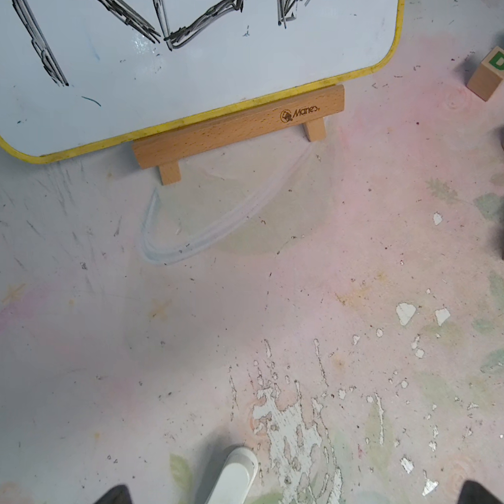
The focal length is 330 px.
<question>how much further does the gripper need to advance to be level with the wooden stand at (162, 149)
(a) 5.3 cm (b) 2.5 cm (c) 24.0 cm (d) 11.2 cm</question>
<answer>(c) 24.0 cm</answer>
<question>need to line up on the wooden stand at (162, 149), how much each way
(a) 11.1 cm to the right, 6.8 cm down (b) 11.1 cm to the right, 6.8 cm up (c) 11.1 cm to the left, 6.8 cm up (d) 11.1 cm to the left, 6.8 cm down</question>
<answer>(c) 11.1 cm to the left, 6.8 cm up</answer>
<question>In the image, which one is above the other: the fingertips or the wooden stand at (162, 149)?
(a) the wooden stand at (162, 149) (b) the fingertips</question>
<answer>(a) the wooden stand at (162, 149)</answer>
